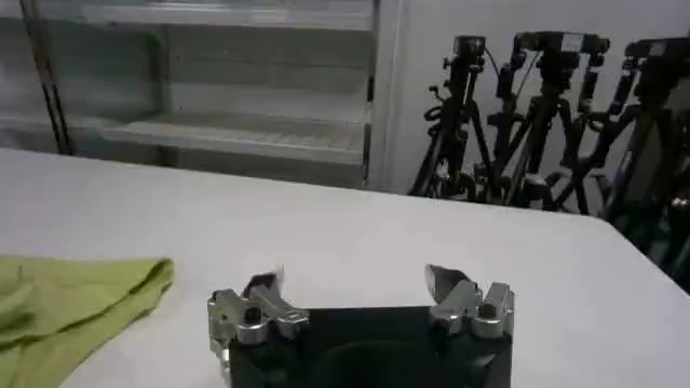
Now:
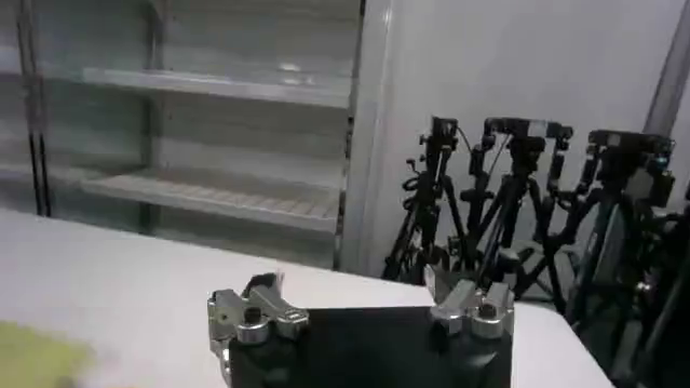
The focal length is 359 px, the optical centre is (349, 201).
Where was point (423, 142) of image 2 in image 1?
[447, 65]
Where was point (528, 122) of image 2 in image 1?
[562, 36]
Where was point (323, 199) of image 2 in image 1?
[347, 133]
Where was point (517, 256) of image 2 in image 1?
[544, 181]
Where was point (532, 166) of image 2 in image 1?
[565, 85]
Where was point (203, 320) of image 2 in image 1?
[252, 240]
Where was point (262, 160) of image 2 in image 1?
[278, 98]
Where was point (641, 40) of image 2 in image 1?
out of view
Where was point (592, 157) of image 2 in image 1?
[628, 72]
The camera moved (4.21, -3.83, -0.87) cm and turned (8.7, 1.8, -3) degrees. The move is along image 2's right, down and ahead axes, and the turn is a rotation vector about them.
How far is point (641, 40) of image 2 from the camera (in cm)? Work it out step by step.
Same point in image 1: out of view, so can't triangulate
Estimated depth ~ 130.8 cm
